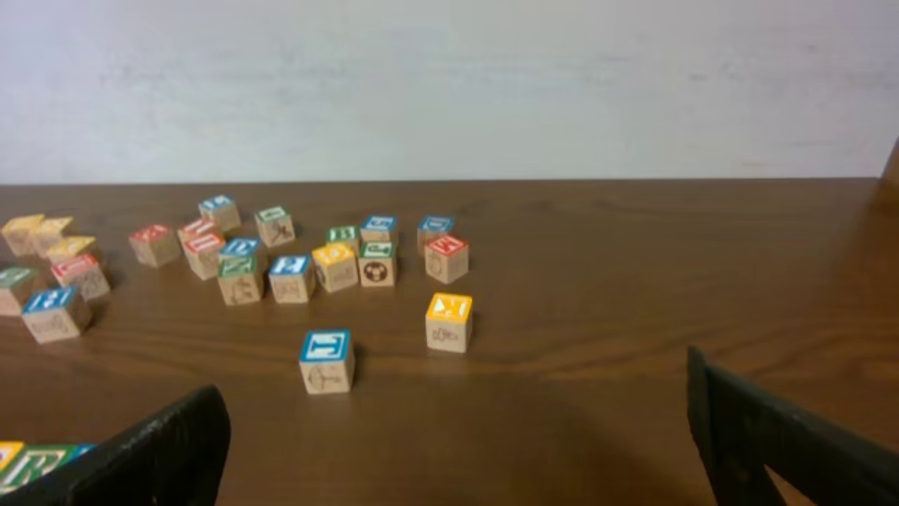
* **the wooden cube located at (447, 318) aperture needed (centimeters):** 3
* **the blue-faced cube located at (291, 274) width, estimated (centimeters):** 4
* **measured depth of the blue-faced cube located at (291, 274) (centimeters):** 38
